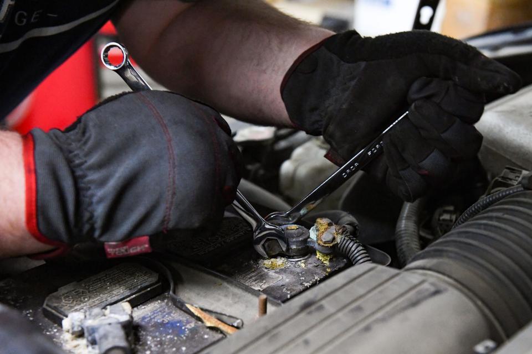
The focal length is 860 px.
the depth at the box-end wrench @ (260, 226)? 61 centimeters
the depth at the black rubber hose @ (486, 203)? 60 centimeters
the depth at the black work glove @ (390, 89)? 62 centimeters
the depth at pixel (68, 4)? 78 centimeters
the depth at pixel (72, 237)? 54 centimeters
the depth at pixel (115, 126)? 54 centimeters
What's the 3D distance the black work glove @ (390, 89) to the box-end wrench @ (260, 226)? 14 centimeters
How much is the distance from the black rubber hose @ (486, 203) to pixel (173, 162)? 23 centimeters
